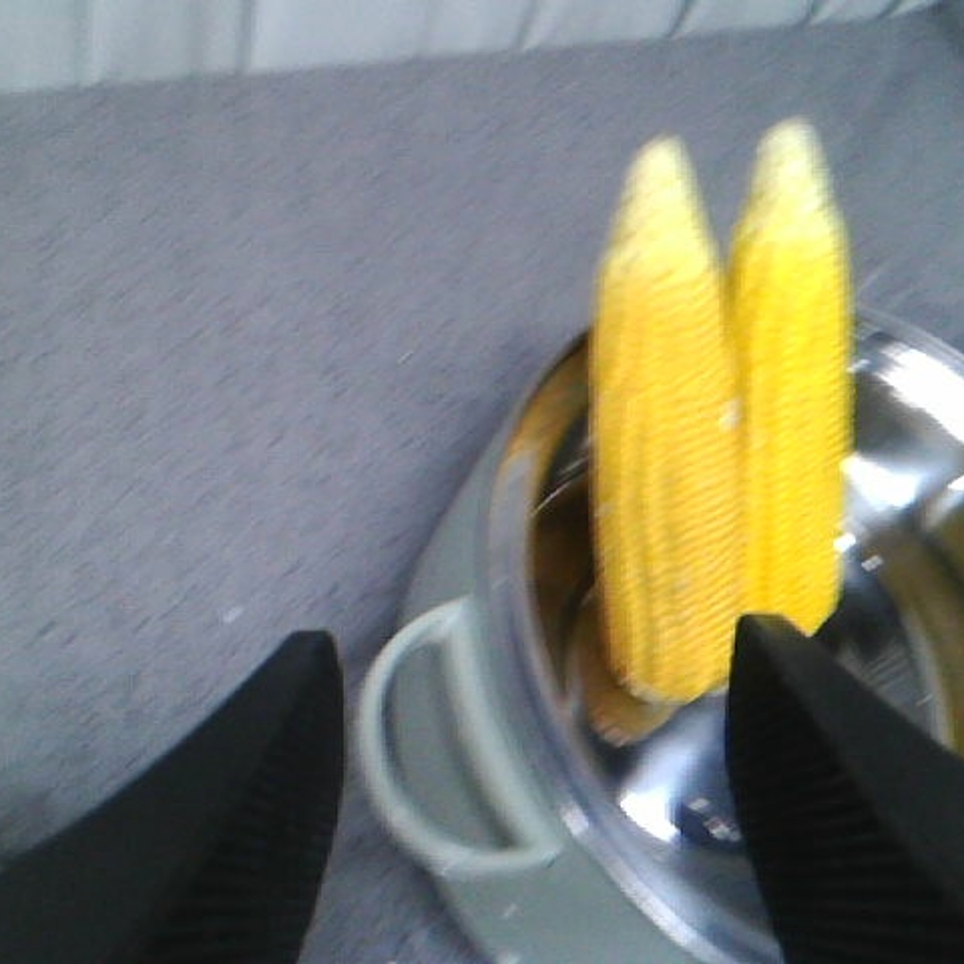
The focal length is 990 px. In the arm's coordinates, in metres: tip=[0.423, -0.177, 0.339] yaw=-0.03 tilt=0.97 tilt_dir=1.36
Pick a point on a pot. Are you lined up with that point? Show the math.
Pot: pixel (577, 838)
Spot straight below the gripper: (306, 939)
Error right in the image ≈ 0.051 m
Error up in the image ≈ 0.011 m
Image right, in the arm's axes = (cos(yaw), sin(yaw)) = (cos(-0.03), sin(-0.03)) = (1.000, -0.030)
Image up, in the arm's axes = (-sin(yaw), cos(yaw)) = (0.030, 1.000)
Move = error right * image right + error up * image up = 0.051 * (1.000, -0.030) + 0.011 * (0.030, 1.000) = (0.051, 0.009) m
Target = tip + move = (0.423, -0.177) + (0.051, 0.009) = (0.474, -0.168) m
Distance to move = sqrt(0.051^2 + 0.009^2) = 0.052 m
Lined up (within 0.02 m)? 0.052 >= 0.02, so no
